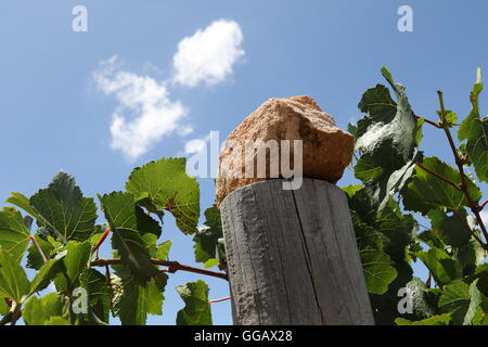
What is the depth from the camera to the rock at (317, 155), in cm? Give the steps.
Edges: (219, 165), (354, 141)
Actual size parallel to the image plane ≈ 13.9 cm
Size in the image = √((354 - 219)² + (165 - 141)²) = 137 px
Focal length ≈ 750 px
Depth = focal length × actual size / size in the image = 750 × 13.9 / 137 = 76.1 cm
